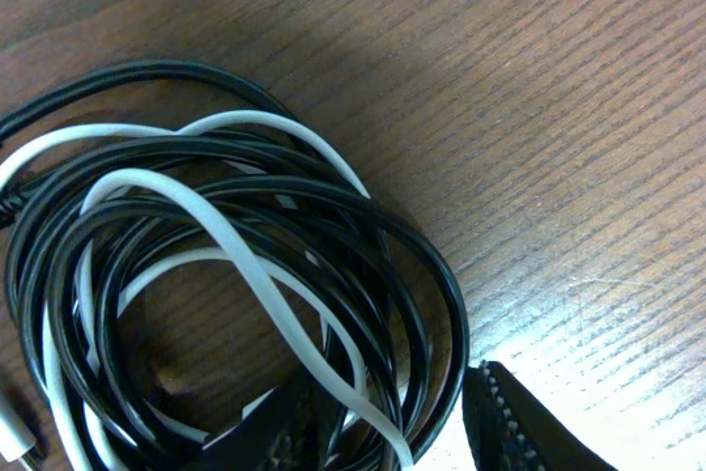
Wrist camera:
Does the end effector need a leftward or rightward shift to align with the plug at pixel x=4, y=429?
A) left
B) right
A
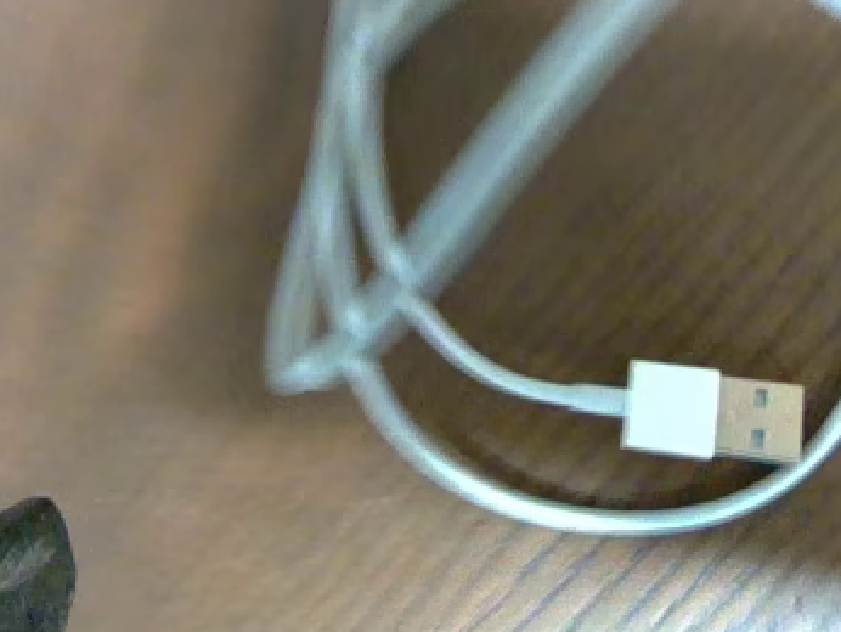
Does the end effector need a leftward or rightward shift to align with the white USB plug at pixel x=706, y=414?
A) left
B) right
B
